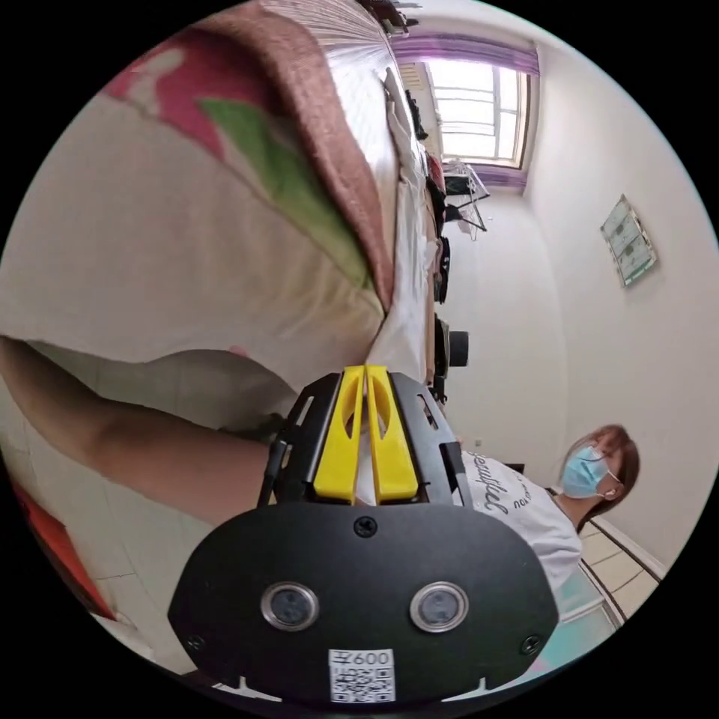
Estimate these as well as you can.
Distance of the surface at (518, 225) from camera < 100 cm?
No.
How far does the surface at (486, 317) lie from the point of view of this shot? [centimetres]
328.5 cm.
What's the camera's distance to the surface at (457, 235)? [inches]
136.8 in.
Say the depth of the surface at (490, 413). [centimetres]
316.9 cm.
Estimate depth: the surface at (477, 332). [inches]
131.3 in.
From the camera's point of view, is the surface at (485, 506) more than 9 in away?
Yes.
